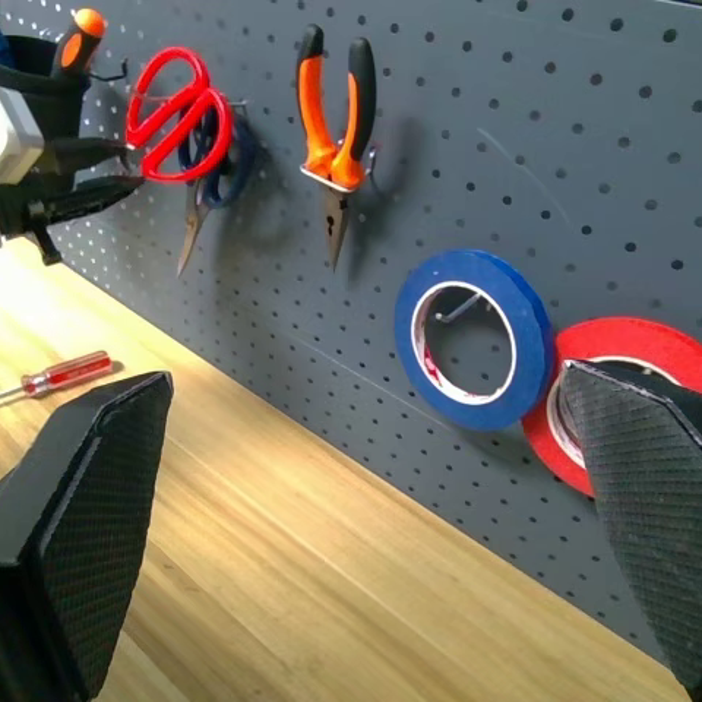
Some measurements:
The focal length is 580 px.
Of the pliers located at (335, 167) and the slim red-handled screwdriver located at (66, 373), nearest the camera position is the pliers.
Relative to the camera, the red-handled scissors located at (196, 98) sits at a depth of 39.2 centimeters.
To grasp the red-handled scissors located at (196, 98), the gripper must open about 7.0 centimeters.
